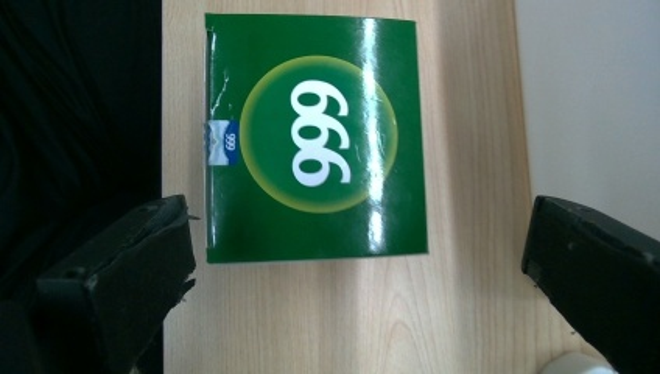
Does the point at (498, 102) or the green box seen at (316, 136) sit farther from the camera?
The point at (498, 102) is further away.
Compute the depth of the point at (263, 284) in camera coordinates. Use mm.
182 millimetres from the camera.
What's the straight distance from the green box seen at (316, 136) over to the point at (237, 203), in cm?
Looks like 3.6 centimetres.
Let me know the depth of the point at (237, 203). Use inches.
4.5 inches.
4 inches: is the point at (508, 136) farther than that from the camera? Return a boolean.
true
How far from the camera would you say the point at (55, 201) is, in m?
The point at (55, 201) sits about 0.268 metres away.
